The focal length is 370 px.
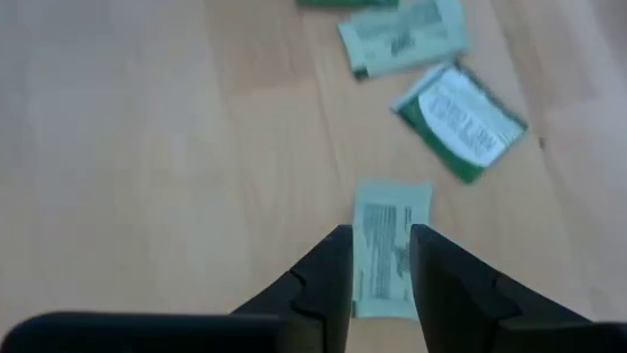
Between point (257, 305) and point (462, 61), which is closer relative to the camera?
point (257, 305)

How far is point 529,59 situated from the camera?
17.1 cm

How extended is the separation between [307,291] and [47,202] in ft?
0.544

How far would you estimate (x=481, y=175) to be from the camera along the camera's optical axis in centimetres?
16.4

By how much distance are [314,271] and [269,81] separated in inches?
4.90

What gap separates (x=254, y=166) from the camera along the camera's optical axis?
0.173 m

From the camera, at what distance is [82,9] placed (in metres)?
0.195

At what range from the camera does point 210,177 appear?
174mm

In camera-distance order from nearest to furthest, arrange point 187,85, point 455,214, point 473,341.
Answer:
point 473,341 < point 455,214 < point 187,85

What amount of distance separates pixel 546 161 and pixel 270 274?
0.135 metres

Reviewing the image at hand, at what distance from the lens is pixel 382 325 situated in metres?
0.156

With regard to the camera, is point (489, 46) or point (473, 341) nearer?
point (473, 341)

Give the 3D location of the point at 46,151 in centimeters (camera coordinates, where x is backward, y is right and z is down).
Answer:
(-18.3, -12.8, -1.2)

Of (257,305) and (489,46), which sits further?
(489,46)

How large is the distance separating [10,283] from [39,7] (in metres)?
0.138

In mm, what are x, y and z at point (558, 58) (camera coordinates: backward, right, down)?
(-171, 118, -57)

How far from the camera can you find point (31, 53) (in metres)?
0.193

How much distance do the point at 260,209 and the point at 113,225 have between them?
0.068m

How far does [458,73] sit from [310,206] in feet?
0.309

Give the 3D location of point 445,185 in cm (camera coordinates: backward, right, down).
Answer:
(-16.4, 6.0, 0.4)

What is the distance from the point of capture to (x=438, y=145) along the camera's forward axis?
0.546 feet

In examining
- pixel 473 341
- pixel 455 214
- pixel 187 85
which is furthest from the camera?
pixel 187 85

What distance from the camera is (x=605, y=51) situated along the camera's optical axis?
0.555ft
